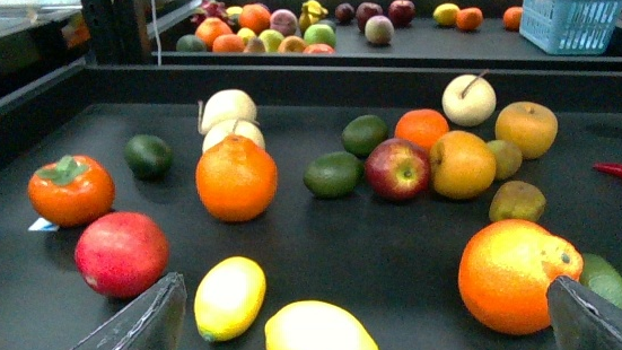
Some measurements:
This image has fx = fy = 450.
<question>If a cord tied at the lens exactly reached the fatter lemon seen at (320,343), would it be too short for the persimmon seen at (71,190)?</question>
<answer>yes</answer>
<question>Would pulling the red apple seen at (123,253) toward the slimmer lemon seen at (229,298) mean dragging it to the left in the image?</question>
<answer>no</answer>
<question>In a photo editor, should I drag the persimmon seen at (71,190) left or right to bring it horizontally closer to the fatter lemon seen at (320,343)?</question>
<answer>right</answer>
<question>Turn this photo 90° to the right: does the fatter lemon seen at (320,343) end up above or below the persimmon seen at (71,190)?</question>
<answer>below</answer>
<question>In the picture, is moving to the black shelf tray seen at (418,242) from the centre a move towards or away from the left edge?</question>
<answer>away from</answer>
